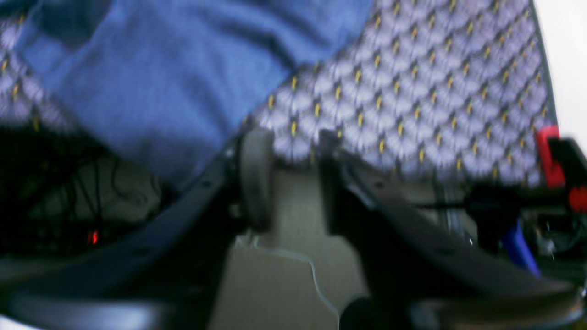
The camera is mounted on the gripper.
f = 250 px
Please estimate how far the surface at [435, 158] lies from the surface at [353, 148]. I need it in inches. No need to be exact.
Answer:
3 in.
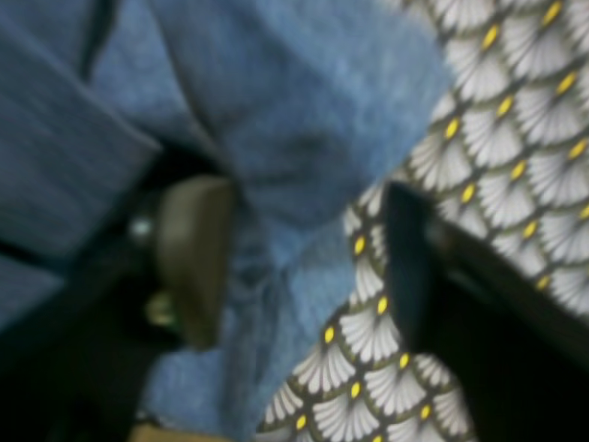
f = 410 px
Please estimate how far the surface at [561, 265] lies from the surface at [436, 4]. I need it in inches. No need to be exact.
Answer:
5 in.
